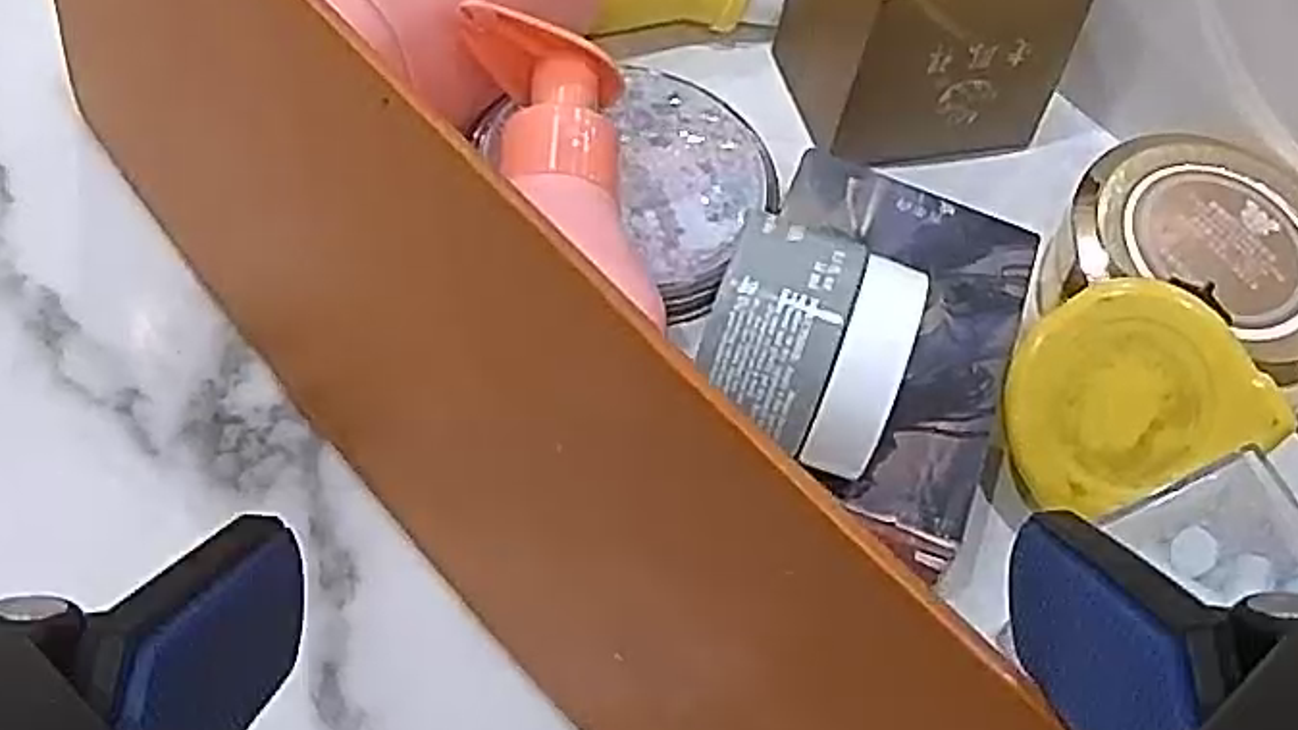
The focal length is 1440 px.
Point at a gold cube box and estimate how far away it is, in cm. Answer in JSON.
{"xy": [938, 20], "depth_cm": 31.2}
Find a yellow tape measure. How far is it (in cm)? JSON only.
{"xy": [1131, 405], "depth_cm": 26.6}
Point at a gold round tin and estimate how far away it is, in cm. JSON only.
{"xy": [1218, 241], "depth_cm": 30.4}
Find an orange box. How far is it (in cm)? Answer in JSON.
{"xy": [495, 376], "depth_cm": 19.4}
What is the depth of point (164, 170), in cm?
27.5
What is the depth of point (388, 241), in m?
0.20
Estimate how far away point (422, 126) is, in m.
0.18
